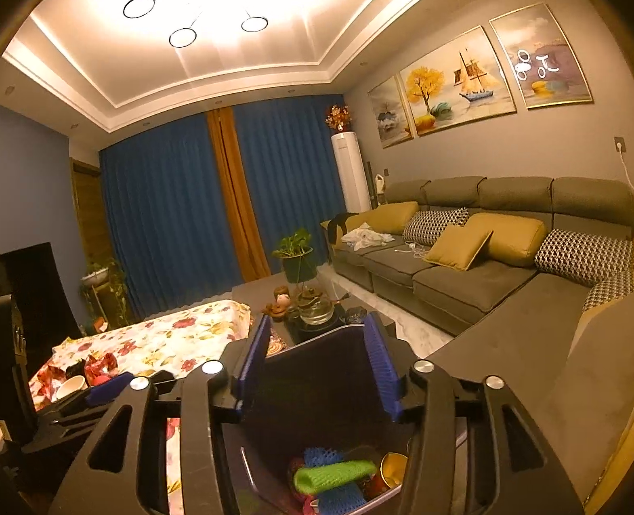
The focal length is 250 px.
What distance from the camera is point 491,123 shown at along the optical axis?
55.30 inches

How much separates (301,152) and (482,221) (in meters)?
2.51

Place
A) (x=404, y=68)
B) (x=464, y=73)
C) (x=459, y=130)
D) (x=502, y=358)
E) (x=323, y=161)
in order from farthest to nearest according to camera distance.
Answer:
(x=323, y=161) > (x=404, y=68) > (x=459, y=130) > (x=464, y=73) > (x=502, y=358)

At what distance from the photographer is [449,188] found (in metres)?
1.92

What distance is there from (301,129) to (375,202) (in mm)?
1459

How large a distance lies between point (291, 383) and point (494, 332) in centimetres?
81.8

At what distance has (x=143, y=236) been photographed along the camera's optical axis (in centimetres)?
265.7

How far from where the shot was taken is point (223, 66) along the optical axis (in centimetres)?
207.2

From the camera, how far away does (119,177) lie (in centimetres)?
242.1

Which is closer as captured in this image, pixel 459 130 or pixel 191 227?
pixel 459 130

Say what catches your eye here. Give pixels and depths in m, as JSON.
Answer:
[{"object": "sofa", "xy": [491, 278], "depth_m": 1.119}]

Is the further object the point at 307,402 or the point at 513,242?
the point at 513,242

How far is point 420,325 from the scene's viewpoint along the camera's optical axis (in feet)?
5.04

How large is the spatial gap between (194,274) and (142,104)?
2318 mm

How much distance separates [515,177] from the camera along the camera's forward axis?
1.39 meters

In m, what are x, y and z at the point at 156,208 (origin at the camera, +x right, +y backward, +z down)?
(-2.041, -2.678, -0.629)

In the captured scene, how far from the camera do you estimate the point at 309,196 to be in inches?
129.77

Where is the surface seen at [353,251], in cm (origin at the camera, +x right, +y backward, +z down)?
(33.1, -223.1, -5.5)
